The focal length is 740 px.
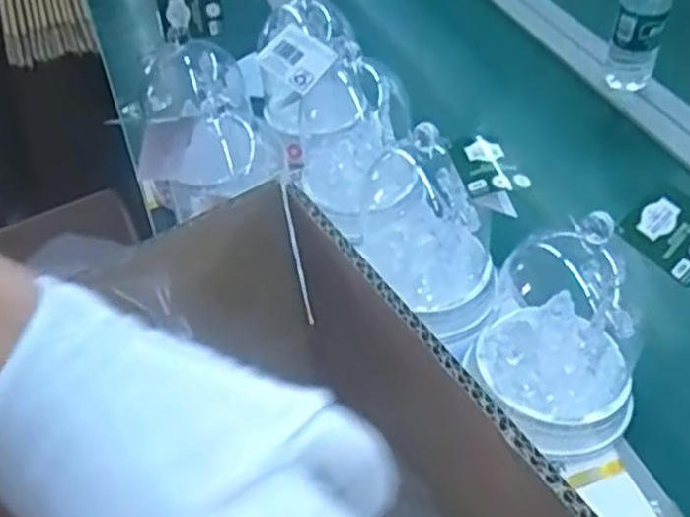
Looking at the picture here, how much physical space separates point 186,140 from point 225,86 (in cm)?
20.1

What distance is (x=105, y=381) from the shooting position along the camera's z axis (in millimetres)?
221

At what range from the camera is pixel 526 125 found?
1.236 metres

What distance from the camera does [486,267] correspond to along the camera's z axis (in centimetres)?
76.9

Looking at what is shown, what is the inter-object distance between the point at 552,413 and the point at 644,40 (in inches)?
24.17

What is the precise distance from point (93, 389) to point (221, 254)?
0.495 ft

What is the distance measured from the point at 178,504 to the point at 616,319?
20.20 inches

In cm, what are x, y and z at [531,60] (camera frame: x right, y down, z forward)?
(31.9, -33.9, 127.3)

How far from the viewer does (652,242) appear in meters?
0.578

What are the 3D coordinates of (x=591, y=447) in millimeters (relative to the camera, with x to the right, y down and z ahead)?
(216, 165, 649)

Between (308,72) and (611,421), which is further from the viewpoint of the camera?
(308,72)

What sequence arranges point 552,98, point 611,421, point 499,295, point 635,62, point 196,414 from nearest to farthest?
1. point 196,414
2. point 611,421
3. point 499,295
4. point 635,62
5. point 552,98

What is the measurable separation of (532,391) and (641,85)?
0.613 metres

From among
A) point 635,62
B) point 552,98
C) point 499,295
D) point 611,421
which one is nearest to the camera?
point 611,421

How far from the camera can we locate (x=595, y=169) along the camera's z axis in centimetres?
113.5

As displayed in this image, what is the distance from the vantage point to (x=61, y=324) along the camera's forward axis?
0.229 metres

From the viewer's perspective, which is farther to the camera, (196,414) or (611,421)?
(611,421)

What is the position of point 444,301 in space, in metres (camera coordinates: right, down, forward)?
(0.099, 0.043, 0.739)

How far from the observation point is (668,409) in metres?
0.697

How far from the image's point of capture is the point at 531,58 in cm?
127.5

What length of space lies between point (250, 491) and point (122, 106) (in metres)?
0.982

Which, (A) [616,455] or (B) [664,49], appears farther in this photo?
(B) [664,49]

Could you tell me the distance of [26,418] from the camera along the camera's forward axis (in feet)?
0.708
